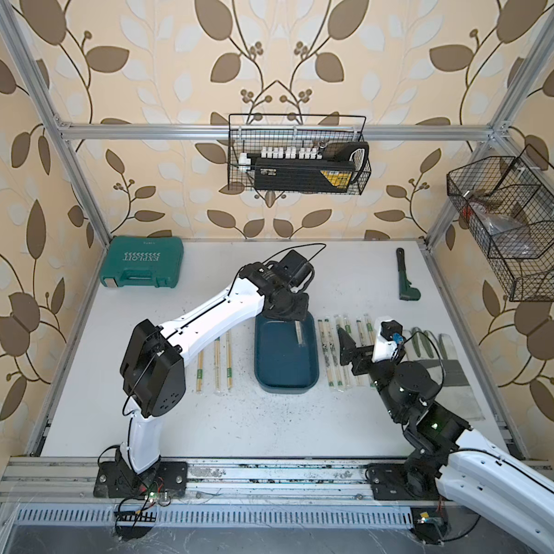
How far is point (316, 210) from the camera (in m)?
1.160
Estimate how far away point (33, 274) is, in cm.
86.9
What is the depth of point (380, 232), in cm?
124.5
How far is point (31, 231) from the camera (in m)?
0.847
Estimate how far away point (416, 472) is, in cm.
65.9
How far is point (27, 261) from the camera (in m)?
0.852
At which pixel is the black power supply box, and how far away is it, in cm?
(272, 175), 85.0 cm
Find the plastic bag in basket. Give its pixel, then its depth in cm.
(495, 221), 74.6 cm
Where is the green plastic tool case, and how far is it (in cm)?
(155, 261), 111.0 cm
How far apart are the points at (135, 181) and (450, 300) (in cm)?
109.2
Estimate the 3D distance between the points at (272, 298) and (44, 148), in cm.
76.9
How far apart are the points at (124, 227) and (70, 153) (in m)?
0.316
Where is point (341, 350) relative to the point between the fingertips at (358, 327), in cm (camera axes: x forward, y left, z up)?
-3.2, 4.6, -4.4
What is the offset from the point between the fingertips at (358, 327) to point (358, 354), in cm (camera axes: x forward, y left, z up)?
-8.1, 2.5, -4.2
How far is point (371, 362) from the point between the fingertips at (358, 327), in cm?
10.3
